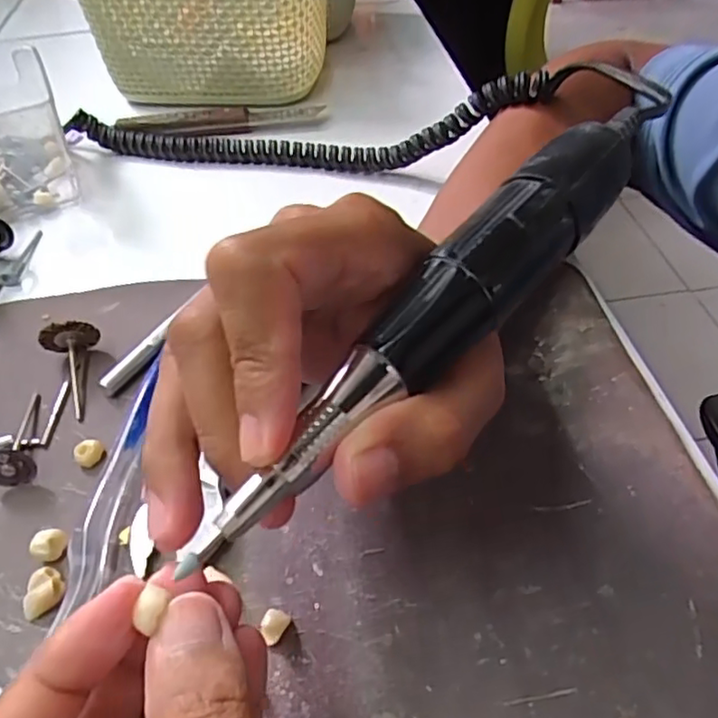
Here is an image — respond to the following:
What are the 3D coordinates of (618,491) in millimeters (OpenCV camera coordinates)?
(91, 46, 219)

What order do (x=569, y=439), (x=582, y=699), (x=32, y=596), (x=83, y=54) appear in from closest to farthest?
(x=582, y=699)
(x=32, y=596)
(x=569, y=439)
(x=83, y=54)

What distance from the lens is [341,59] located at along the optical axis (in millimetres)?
493

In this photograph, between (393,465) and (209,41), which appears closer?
(393,465)

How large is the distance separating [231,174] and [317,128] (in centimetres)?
7.4

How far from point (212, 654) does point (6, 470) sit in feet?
0.456

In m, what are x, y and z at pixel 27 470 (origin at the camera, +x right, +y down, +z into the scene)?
(-0.122, 0.041, 0.229)

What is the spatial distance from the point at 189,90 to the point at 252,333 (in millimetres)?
370

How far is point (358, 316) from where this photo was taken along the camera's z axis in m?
0.168

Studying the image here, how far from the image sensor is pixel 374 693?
178mm

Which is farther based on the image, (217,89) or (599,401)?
(217,89)

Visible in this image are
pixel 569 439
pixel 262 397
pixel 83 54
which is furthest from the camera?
pixel 83 54

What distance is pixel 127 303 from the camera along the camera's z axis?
300mm

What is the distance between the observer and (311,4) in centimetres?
41.0

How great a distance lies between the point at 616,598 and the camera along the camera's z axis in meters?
0.194

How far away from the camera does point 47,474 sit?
0.773 feet

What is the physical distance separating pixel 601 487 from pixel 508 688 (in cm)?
7.8

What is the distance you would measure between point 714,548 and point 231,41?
0.395m

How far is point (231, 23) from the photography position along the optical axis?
401 millimetres

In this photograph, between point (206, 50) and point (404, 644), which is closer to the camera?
point (404, 644)

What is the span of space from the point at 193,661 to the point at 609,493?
0.153 meters

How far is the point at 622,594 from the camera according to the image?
0.637 feet

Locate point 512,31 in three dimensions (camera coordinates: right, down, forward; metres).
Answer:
(0.284, -0.608, 1.157)
